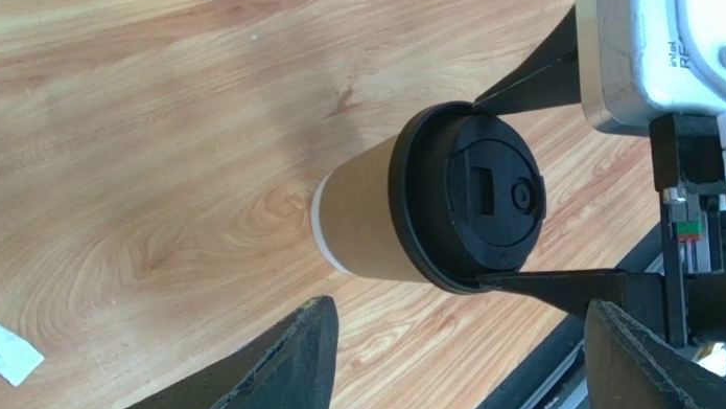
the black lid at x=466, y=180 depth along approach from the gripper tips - 123 millimeters
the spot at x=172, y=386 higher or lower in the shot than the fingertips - lower
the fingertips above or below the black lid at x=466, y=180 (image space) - below
